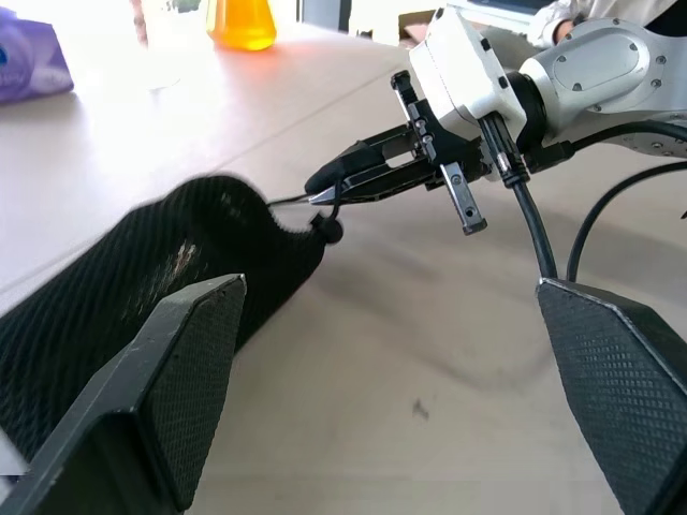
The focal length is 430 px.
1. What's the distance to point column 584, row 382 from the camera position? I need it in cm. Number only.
8.1
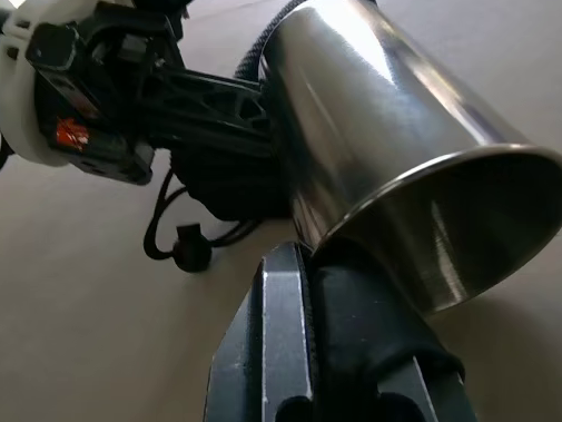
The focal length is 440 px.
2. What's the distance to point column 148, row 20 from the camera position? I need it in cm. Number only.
15.6
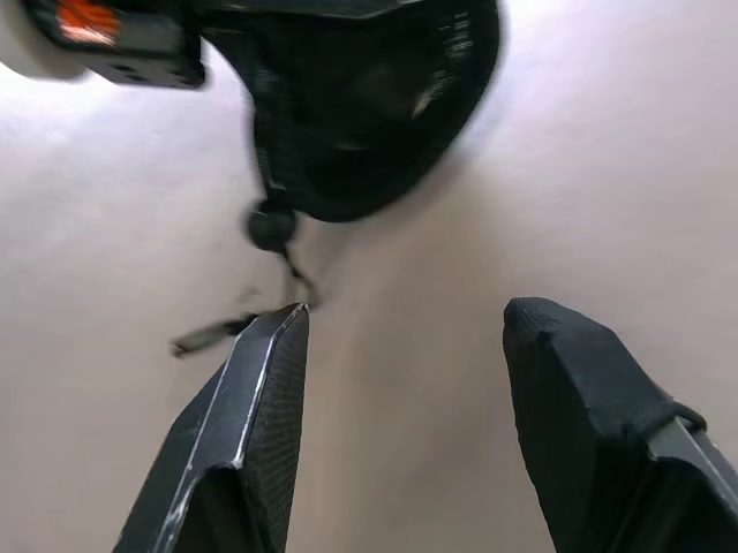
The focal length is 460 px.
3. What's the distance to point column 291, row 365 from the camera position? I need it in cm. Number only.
8.1
